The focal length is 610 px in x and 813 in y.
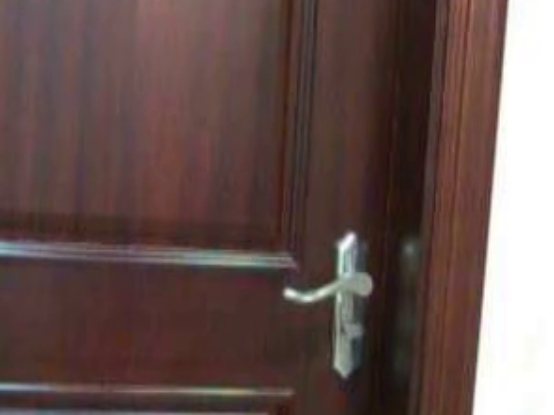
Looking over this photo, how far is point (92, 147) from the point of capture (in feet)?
2.444

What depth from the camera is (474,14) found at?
0.746 m

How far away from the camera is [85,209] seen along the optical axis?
74.4 cm

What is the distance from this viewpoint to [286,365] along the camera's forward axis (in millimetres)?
813

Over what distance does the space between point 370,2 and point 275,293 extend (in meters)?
0.303

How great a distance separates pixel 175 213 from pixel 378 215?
26.8 cm

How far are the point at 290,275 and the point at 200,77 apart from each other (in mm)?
222

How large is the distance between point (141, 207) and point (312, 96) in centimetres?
24.3

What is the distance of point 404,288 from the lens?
780mm

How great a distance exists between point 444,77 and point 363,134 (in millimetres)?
122

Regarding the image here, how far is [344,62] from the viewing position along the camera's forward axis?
82.6cm

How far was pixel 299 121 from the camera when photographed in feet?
2.666

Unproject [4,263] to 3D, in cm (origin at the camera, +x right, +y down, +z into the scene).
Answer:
(-33.5, 5.0, 71.6)

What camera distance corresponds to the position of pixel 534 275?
2.602 ft

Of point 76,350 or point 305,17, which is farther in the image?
point 305,17

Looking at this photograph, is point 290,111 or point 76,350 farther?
point 290,111

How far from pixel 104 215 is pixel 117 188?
30mm

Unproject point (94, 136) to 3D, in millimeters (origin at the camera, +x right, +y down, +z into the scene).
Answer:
(-225, -67, 746)

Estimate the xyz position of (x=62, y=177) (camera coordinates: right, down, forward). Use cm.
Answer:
(-26.4, -2.9, 73.6)

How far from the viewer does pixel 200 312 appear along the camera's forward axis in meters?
0.781

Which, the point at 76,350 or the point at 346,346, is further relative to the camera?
the point at 346,346
